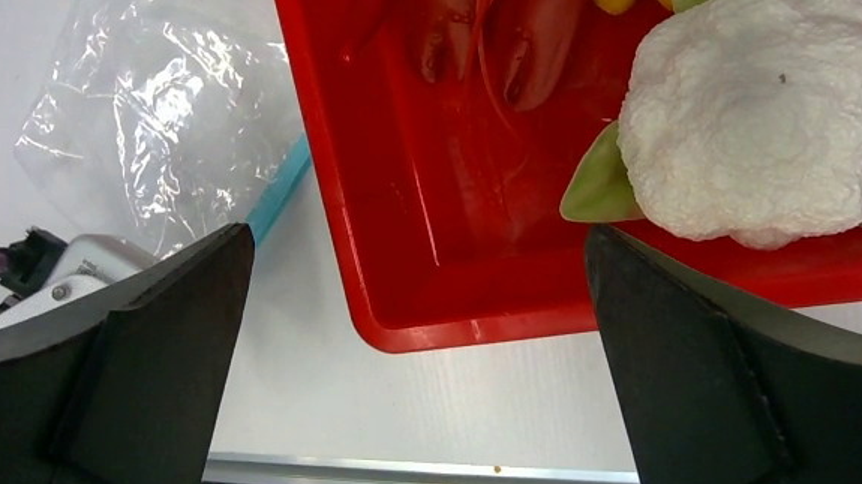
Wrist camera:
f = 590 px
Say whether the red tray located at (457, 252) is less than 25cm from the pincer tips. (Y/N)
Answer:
Y
